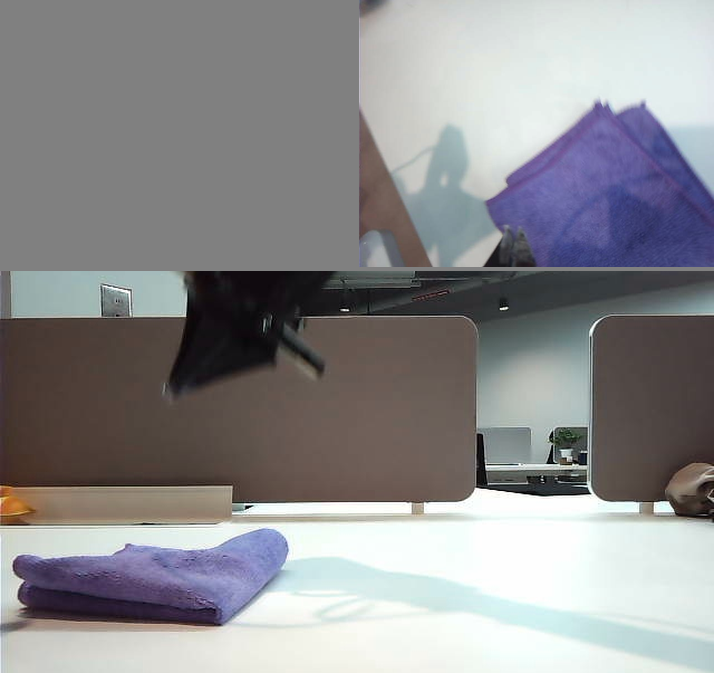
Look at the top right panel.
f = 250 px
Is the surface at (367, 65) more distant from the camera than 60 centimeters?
no
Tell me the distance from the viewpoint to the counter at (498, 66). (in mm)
309 millimeters
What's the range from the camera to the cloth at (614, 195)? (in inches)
8.3 inches
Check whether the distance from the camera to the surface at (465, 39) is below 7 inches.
no
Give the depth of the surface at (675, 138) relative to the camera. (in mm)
209 millimeters
